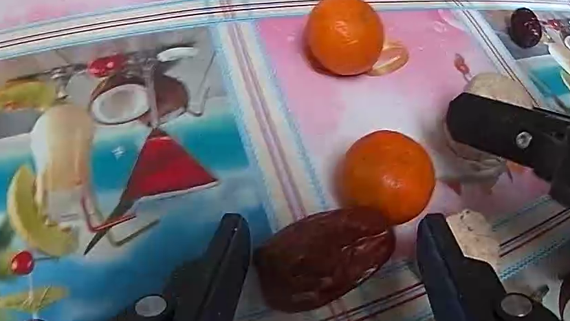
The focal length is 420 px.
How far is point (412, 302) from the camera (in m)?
0.13
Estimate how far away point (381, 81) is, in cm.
19.5
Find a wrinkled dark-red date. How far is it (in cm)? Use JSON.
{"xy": [322, 256], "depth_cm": 11.2}
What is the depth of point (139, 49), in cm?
17.2
